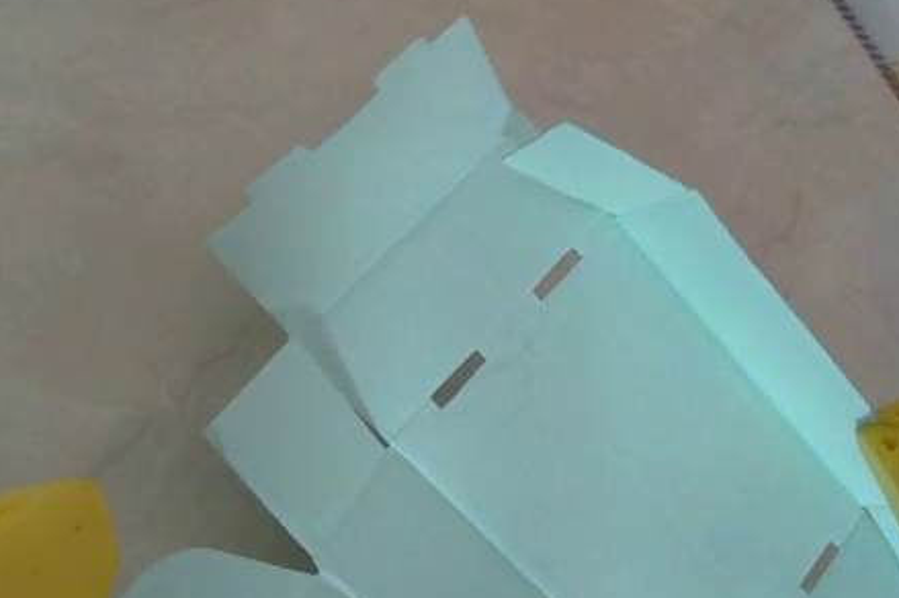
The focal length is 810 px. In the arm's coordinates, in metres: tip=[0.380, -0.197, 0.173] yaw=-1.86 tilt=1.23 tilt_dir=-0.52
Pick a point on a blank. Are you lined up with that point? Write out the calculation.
Blank: pixel (560, 420)
Going straight down, the gripper lands: below the picture
Gap right in the picture ≈ 0.088 m
Gap up in the picture ≈ 0.082 m
Picture right, in the arm's axes = (cos(yaw), sin(yaw)) = (cos(-1.86), sin(-1.86)) = (-0.285, -0.958)
Picture up, in the arm's axes = (-sin(yaw), cos(yaw)) = (0.958, -0.285)
Move = gap right * picture right + gap up * picture up = 0.088 * (-0.285, -0.958) + 0.082 * (0.958, -0.285) = (0.053, -0.108) m
Goal = tip + move = (0.380, -0.197) + (0.053, -0.108) = (0.433, -0.305) m
Distance to move = sqrt(0.053^2 + (-0.108)^2) = 0.120 m
Lined up (within 0.02 m)? 0.120 >= 0.02, so no
